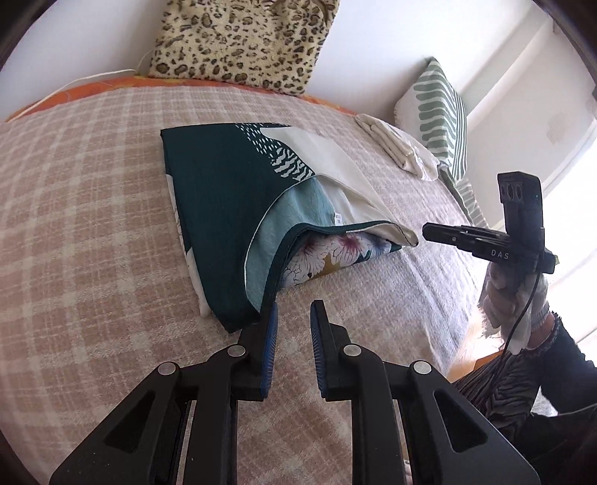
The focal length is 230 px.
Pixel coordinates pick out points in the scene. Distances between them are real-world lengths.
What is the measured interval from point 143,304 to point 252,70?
0.47 meters

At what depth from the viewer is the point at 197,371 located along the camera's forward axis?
68 millimetres

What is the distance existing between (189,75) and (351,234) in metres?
0.41

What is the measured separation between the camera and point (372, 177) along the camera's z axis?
36.7 cm

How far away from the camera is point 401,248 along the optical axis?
0.27 m

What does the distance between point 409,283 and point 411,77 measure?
0.90 m

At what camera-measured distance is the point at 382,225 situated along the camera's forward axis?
235 mm

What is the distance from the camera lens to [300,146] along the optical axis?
0.781 ft

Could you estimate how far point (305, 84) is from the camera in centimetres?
44.1

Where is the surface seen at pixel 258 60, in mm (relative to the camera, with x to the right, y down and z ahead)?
(-75, -386, 355)

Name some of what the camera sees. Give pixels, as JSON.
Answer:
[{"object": "bed", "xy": [93, 231]}]

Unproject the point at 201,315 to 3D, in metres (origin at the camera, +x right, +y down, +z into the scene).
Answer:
(-0.062, 0.045, 0.139)

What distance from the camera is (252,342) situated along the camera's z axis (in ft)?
0.27

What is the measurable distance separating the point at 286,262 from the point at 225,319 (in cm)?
5.8

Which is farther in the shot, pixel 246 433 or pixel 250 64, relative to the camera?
pixel 250 64

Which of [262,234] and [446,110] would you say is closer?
[262,234]

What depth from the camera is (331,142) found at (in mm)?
325

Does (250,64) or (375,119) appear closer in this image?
(250,64)
